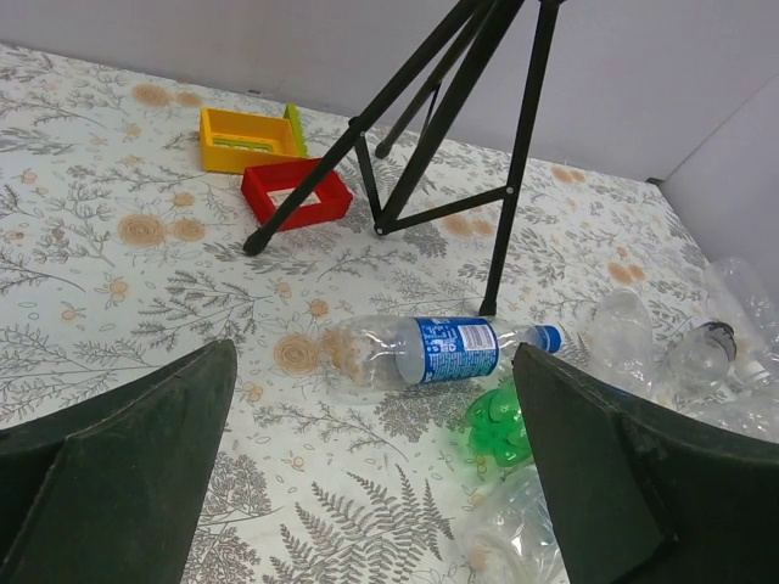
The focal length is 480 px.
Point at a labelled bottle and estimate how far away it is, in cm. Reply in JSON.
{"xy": [387, 353], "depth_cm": 41.2}
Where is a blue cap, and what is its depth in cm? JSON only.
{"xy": [550, 333], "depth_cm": 48.0}
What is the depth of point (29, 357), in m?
0.338
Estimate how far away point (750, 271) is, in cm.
76.7
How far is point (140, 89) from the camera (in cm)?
53.6
